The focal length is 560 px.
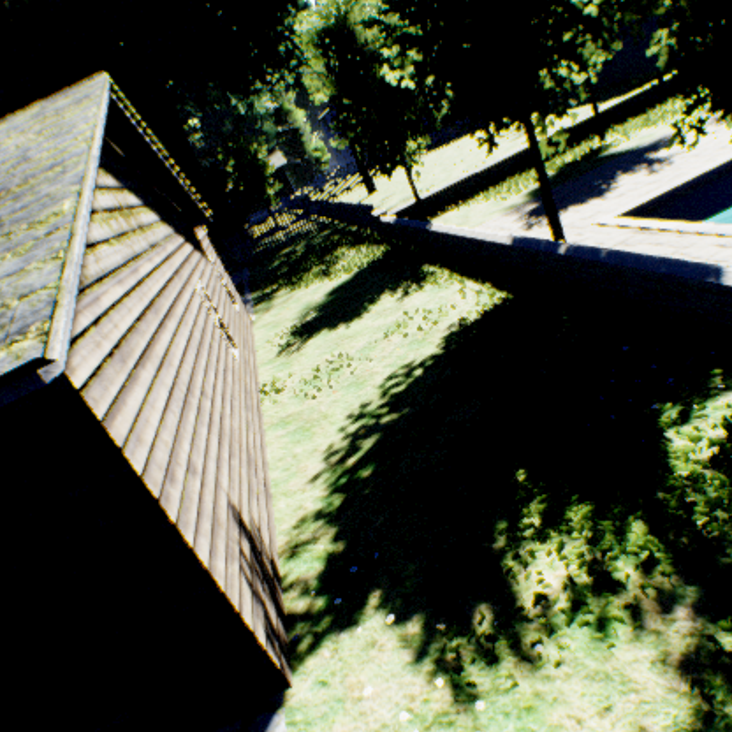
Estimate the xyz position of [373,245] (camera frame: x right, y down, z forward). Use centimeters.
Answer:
(30, -455, 2187)

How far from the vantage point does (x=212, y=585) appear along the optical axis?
4.23 metres

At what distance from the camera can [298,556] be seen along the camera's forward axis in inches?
247

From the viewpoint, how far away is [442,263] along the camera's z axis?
49.2ft

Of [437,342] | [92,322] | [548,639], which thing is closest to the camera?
[548,639]

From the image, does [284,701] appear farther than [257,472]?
No

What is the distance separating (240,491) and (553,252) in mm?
6510

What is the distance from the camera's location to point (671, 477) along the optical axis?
4927mm

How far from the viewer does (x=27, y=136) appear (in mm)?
6095

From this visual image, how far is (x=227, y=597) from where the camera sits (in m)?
4.28

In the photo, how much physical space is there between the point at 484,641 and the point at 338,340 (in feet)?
30.3

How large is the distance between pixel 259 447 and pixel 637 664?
6.16 metres

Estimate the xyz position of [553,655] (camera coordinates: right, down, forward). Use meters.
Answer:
(1.36, 2.11, 3.95)

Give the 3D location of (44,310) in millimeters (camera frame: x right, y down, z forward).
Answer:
(-1284, -216, 2278)

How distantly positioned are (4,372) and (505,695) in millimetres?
3713

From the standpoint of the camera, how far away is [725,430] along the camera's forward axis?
5.23 meters

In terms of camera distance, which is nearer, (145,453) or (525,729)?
(525,729)

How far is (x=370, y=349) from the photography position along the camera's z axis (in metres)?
11.5

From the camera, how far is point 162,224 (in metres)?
10.5

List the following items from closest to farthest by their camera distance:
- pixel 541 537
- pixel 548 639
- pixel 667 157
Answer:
1. pixel 548 639
2. pixel 541 537
3. pixel 667 157

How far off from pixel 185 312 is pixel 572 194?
38.8 ft

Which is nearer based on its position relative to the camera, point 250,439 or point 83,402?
point 83,402

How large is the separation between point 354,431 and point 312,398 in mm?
2073
